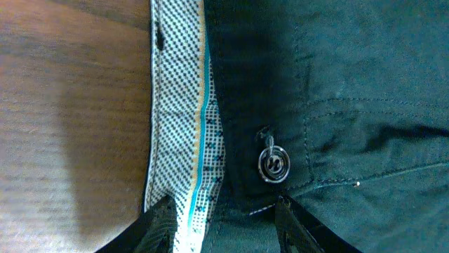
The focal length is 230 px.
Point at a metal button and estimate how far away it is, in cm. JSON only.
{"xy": [273, 157], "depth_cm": 10.6}
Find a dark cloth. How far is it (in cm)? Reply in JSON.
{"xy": [331, 67], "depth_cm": 11.3}
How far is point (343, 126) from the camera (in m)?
0.12
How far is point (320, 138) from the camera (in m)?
0.12
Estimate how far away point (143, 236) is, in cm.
6.1
